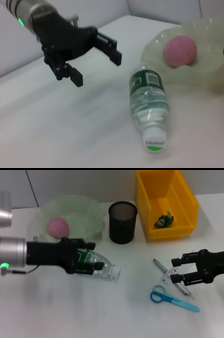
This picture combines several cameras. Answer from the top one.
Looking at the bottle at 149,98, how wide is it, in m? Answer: To grasp the bottle at 149,98, the gripper must open about 0.058 meters.
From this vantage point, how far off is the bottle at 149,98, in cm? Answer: In this image, the depth of the bottle at 149,98 is roughly 37.4 centimeters.
